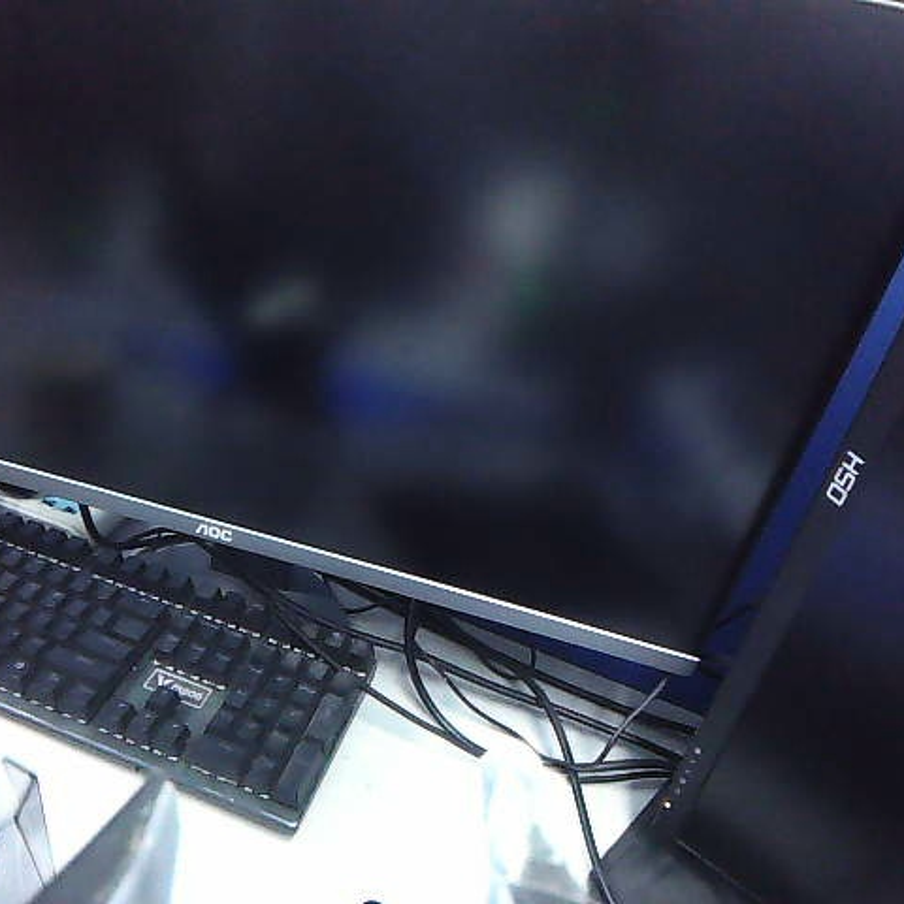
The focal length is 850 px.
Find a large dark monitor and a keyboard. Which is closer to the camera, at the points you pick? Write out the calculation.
Large dark monitor: at (464, 306), depth ≈ 44.4 cm
Keyboard: at (176, 677), depth ≈ 57.0 cm
Compare the depths: 44.4 < 57.0
Answer: large dark monitor
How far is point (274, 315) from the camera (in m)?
0.47
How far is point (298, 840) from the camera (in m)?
0.54
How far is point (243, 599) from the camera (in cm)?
62.2
